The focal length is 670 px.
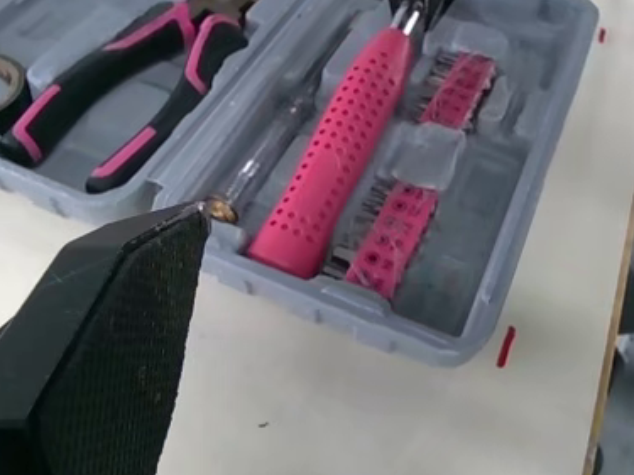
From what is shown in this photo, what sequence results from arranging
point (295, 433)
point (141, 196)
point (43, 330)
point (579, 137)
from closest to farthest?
point (43, 330), point (295, 433), point (141, 196), point (579, 137)

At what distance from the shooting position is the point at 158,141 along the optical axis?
0.825 feet

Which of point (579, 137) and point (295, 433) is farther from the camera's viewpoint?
point (579, 137)

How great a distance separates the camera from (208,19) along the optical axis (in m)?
0.282

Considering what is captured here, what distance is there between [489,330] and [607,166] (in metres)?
0.108

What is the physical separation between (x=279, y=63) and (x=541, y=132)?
109 mm

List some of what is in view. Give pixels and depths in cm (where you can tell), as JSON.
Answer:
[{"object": "pliers", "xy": [208, 58], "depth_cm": 27.3}, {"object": "slim clear-handled screwdriver", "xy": [279, 134]}, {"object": "hammer", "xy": [338, 134], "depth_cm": 24.2}, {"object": "tool case", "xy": [338, 303], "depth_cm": 20.8}]

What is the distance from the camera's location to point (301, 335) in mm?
220

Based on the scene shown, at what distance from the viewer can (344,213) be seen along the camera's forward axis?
9.35 inches

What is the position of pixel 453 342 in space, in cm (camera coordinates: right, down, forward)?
(4.1, 3.1, 20.1)

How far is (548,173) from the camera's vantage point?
0.263 metres

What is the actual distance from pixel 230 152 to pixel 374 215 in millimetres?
59

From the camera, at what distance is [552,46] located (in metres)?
0.289

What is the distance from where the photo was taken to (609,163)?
26.7 cm

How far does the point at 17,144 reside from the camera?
249mm

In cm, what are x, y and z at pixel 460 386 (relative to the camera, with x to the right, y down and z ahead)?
(4.6, 4.7, 21.3)

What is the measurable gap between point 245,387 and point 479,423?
0.238 feet

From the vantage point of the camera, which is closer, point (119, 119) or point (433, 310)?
point (433, 310)
